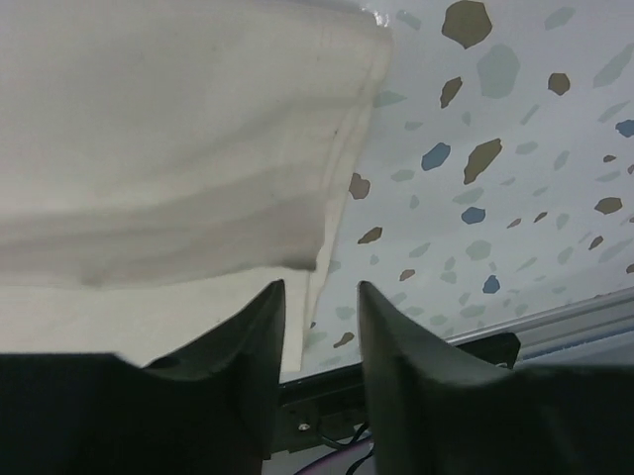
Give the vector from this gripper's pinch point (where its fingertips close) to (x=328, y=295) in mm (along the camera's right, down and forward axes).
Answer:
(4, 14, 90)

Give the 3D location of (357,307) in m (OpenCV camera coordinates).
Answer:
(0.021, 0.041, 0.254)

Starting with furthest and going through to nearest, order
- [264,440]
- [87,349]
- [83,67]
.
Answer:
[87,349]
[83,67]
[264,440]

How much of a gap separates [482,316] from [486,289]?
3.3 centimetres

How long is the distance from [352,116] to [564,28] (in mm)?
93

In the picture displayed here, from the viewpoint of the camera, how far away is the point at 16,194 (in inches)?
6.17

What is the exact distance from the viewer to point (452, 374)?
0.207 feet

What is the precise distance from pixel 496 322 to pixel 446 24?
0.232 meters

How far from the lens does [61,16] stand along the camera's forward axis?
0.398ft

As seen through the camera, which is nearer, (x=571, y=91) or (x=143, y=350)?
(x=571, y=91)

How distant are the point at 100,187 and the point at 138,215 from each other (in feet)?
0.064

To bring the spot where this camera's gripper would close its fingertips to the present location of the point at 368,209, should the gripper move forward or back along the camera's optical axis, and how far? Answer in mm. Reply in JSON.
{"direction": "forward", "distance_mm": 51}

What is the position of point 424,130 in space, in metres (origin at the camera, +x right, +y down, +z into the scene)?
(0.045, -0.051, 0.176)

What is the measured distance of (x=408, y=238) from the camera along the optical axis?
0.221 meters

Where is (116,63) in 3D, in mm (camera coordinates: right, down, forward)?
(-72, -62, 133)

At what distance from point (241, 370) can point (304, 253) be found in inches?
5.45

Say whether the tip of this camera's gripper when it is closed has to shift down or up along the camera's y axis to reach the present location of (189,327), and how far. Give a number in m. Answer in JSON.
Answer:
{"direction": "down", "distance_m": 0.033}

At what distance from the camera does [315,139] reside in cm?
16.8

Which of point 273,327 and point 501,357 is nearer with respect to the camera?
point 273,327

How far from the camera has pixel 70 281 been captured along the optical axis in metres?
0.194

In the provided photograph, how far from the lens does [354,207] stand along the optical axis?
198 mm

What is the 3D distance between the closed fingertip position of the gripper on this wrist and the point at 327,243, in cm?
6.4

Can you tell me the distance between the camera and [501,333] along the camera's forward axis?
1.037 feet

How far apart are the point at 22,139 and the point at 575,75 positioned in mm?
229

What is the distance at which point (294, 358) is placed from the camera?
28.0 cm

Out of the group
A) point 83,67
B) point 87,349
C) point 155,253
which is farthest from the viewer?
point 87,349

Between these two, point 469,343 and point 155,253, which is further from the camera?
point 469,343
